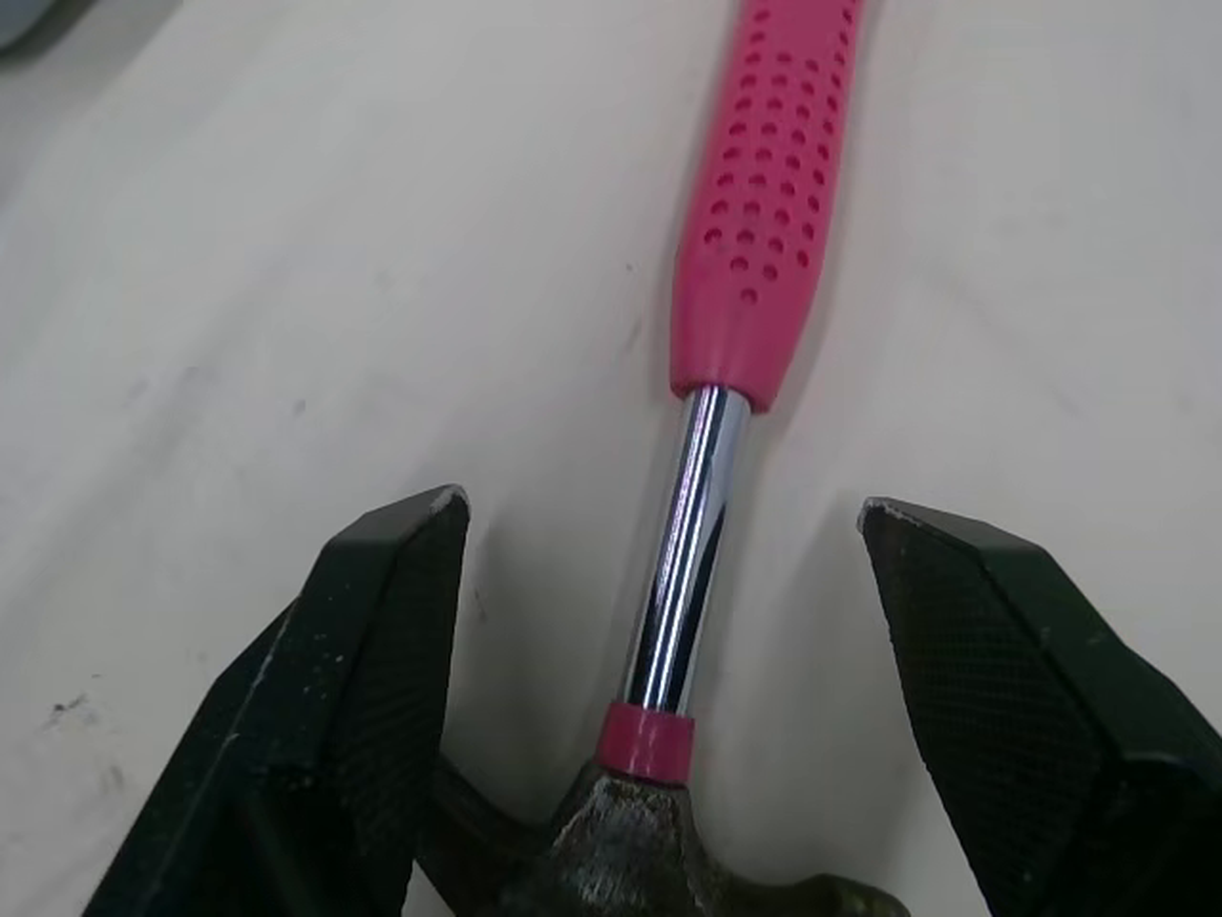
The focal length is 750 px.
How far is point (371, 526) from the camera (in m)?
0.082
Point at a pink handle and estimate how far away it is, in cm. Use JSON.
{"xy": [753, 247], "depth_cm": 10.8}
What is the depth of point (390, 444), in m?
0.112
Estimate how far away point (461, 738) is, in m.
0.099
